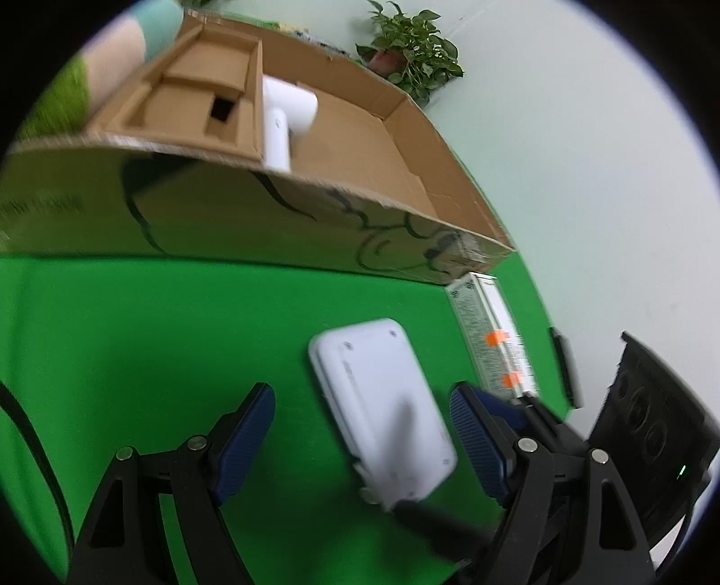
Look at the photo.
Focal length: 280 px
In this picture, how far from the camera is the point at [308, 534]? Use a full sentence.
The distance between the lens and the point at [308, 534] is 10 cm.
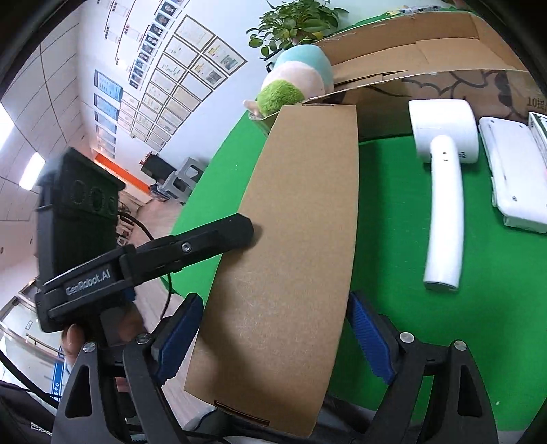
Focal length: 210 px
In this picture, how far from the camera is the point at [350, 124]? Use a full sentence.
The distance between the lens and the point at [350, 124] is 15 cm.
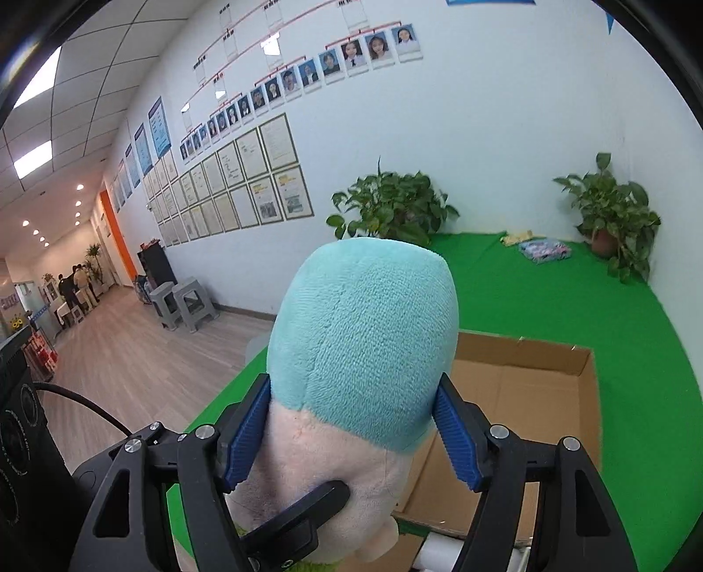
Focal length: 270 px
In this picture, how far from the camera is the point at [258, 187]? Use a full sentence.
The distance between the lens and the point at [258, 187] is 167 cm.
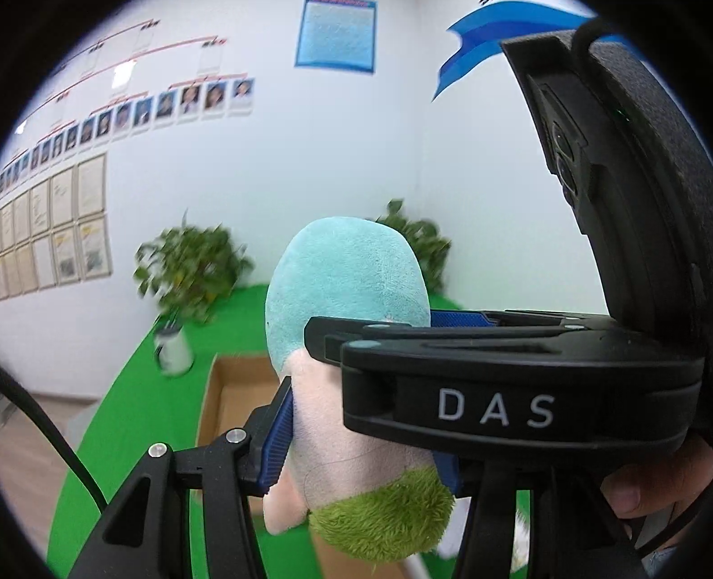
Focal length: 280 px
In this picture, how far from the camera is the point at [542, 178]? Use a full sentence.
The distance between the lens and the point at [542, 178] is 61 cm.
